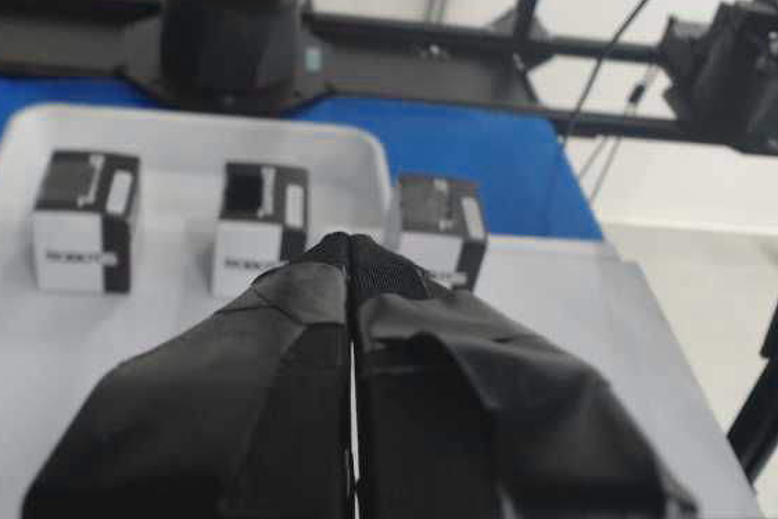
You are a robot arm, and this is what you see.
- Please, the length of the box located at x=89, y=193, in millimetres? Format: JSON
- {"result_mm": 75}
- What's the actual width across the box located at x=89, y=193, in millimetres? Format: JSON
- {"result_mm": 49}
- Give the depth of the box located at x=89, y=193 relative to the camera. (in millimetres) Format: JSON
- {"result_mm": 451}
